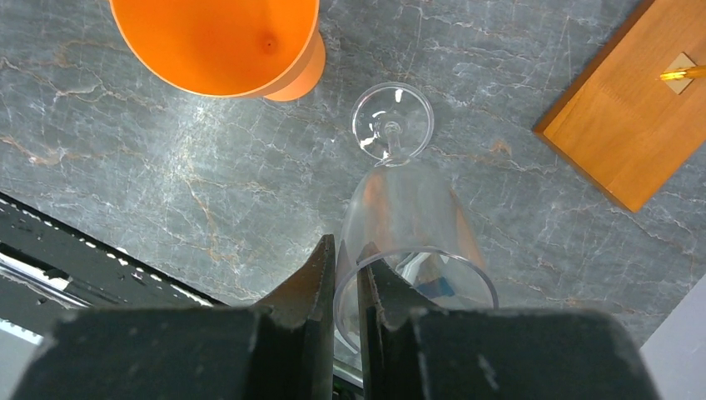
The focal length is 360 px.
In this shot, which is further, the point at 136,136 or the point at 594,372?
the point at 136,136

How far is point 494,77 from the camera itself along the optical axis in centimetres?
31.2

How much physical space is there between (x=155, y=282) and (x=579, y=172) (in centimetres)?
41.4

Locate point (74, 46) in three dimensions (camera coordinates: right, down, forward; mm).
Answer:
(-231, -129, 298)

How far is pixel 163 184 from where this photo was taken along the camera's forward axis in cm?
32.7

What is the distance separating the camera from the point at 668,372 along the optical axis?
0.366 meters

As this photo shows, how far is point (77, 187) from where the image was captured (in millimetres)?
325

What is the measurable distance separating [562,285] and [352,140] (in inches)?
10.12

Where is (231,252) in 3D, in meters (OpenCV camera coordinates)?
(-0.114, 0.049, 0.344)

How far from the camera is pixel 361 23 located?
0.300 meters

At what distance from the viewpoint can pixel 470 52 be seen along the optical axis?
0.307 m

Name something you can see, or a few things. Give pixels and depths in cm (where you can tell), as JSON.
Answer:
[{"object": "orange cup", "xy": [217, 42], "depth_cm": 20.9}, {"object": "desk", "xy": [124, 166], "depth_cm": 32.2}, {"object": "clear wine glass", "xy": [408, 208]}]

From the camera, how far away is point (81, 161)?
12.60 inches

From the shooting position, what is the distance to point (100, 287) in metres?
0.347

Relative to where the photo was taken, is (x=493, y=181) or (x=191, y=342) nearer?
(x=191, y=342)

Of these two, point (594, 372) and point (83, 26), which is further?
point (83, 26)

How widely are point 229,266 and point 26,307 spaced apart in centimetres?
20.3

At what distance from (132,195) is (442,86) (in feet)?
0.971
